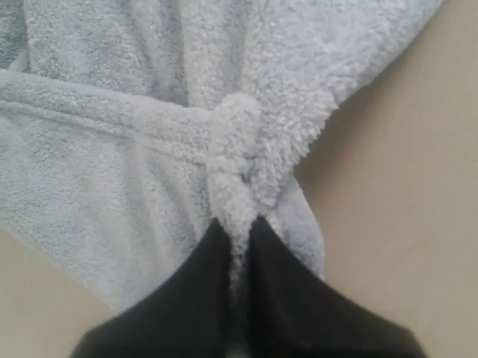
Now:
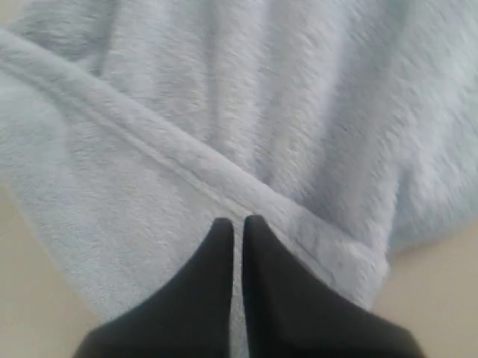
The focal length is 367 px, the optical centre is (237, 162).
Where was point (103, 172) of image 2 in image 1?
[67, 164]
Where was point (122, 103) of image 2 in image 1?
[59, 88]
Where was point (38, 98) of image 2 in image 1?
out of view
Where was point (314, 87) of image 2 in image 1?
out of view
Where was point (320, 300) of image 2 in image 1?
on the gripper
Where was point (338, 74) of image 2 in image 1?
out of view
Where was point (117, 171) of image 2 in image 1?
[80, 158]
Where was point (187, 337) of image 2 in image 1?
on the gripper
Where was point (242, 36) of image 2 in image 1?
out of view
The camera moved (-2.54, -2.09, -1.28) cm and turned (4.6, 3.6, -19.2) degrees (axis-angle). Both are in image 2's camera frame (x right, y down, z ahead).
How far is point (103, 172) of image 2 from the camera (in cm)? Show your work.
Same point in image 1: (67, 164)
Lens distortion: small
Corrected for the turn = (67, 164) rotated by (-4.6, -3.6, 19.2) degrees = (43, 132)
Shift in x = 43 − 103 = -60 px
Pixels from centre = 43 − 237 = -194 px
Depth = (focal length × move right − pixels from centre × move ahead) ÷ shift = (367 × (-2.54) − (-194) × (-1.28)) ÷ (-60) = (-932.18 − 248.32) ÷ (-60) = -1180.5 ÷ (-60) = 19.7 cm
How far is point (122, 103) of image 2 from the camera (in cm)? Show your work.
Same point in image 1: (59, 88)
Lens distortion: small
Corrected for the turn = (59, 88) rotated by (-4.6, -3.6, 19.2) degrees = (64, 57)
Shift in x = 64 − 122 = -58 px
Pixels from centre = 64 − 237 = -173 px
Depth = (focal length × move right − pixels from centre × move ahead) ÷ shift = (367 × (-2.54) − (-173) × (-1.28)) ÷ (-58) = (-932.18 − 221.44) ÷ (-58) = -1153.62 ÷ (-58) = 19.9 cm
